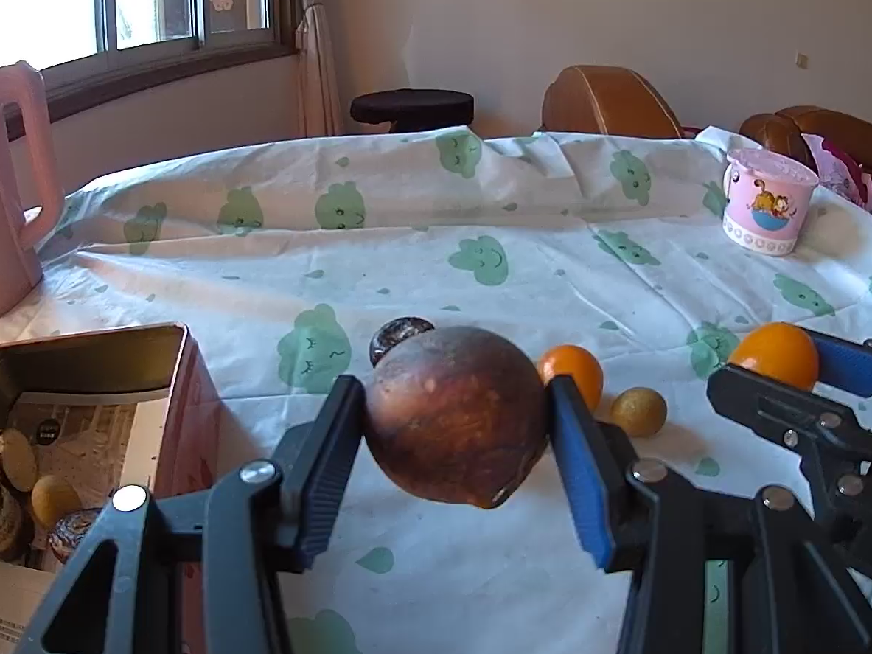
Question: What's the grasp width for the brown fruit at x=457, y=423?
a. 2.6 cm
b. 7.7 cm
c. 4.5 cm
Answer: c

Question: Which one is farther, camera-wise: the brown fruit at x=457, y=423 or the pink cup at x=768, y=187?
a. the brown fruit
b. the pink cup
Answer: b

